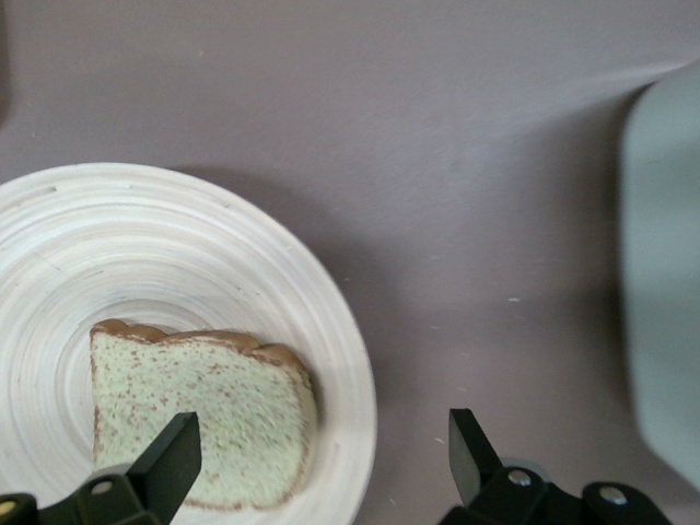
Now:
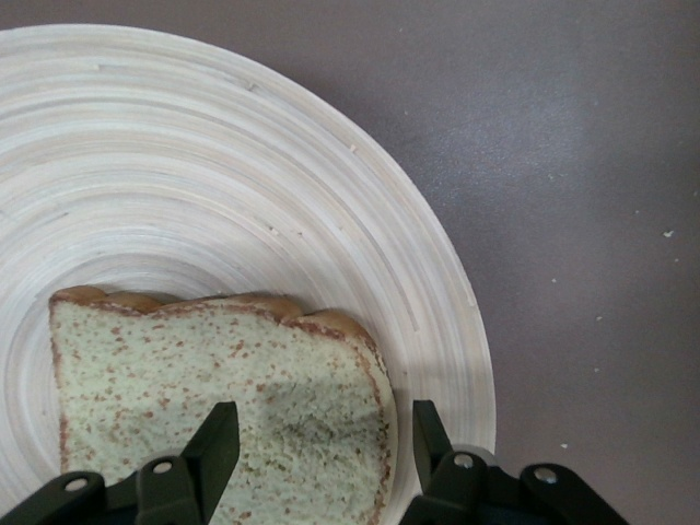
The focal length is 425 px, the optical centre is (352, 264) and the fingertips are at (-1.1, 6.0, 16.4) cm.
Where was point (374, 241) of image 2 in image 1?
[304, 303]
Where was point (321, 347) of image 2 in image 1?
[266, 370]
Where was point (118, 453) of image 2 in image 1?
[133, 432]
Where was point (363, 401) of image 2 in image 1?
[291, 405]
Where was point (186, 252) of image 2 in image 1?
[182, 300]
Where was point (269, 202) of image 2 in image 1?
[238, 273]
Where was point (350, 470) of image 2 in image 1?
[283, 449]
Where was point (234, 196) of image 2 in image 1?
[215, 267]
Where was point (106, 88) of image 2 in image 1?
[133, 198]
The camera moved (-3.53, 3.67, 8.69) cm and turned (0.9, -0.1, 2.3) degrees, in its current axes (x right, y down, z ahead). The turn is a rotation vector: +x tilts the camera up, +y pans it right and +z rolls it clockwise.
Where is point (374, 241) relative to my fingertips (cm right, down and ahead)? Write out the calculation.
Same point in image 1: (304, 303)
Lens distortion: small
Without the rotation = (304, 303) rotated by (-0.9, 0.1, -2.3) degrees = (306, 312)
Shift in y = 312 - 241 = 71 px
Pixels from centre = 312 - 264 = 48 px
Depth = (focal length × move down - pixels from centre × move ahead) / shift = (425 × 3.67 - 48 × 8.69) / 71 = (1559.75 - 417.12) / 71 = 1142.63 / 71 = 16.1 cm
Right of the camera = (x - centre x) × depth / focal length = (374 - 352) × 16.1 / 425 = 0.8 cm
Down from the camera = (y - centre y) × depth / focal length = (241 - 264) × 16.1 / 425 = -0.9 cm
Offset = (right, down, depth) - fingertips = (0.8, -0.9, 16.1) - (-1.1, 6.0, 16.4) = (1.9, -6.9, -0.3) cm
Would closing now pinch that exact spot? no
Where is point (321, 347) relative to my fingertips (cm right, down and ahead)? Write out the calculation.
Same point in image 1: (266, 370)
Lens distortion: small
Without the rotation = (266, 370) rotated by (-0.9, 0.1, -2.3) degrees = (271, 380)
Shift in x = 271 - 321 = -50 px
Pixels from centre = 271 - 352 = -81 px
Depth = (focal length × move right - pixels from centre × move ahead) / shift = (425 × (-3.53) - (-81) × 8.69) / (-50) = (-1500.25 - (-703.89)) / (-50) = -796.36 / (-50) = 15.9 cm
Right of the camera = (x - centre x) × depth / focal length = (321 - 352) × 15.9 / 425 = -1.2 cm
Down from the camera = (y - centre y) × depth / focal length = (347 - 264) × 15.9 / 425 = 3.1 cm
Offset = (right, down, depth) - fingertips = (-1.2, 3.1, 15.9) - (-1.1, 6.0, 16.4) = (-0.1, -2.9, -0.5) cm
Would closing now pinch that exact spot? no
